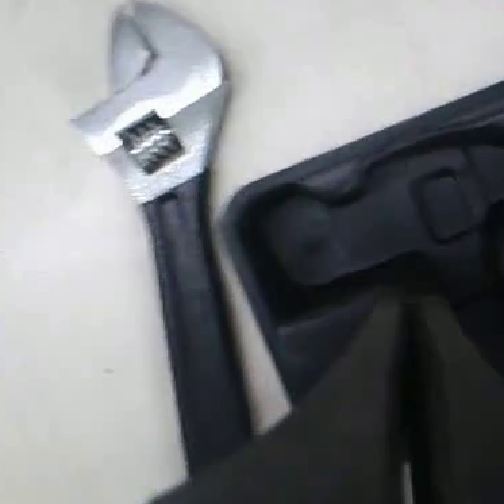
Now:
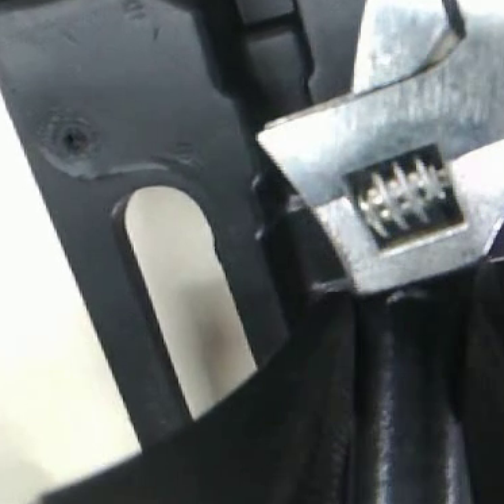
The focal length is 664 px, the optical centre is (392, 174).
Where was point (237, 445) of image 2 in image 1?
on the gripper
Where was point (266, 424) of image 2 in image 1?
on the gripper
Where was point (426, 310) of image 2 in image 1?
out of view
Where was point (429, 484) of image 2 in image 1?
out of view
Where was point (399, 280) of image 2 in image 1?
out of view
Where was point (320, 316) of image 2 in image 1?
on the gripper
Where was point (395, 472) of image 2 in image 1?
out of view
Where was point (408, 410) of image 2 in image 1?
out of view
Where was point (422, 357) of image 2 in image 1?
out of view
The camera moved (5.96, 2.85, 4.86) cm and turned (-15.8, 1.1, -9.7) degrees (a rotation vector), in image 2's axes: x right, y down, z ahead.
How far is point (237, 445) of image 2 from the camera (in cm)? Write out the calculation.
Same point in image 1: it moves with the camera, so can't triangulate
Depth by eye: about 6.8 cm
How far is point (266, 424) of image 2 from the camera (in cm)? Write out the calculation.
Same point in image 1: it moves with the camera, so can't triangulate
Depth by eye: about 7.3 cm
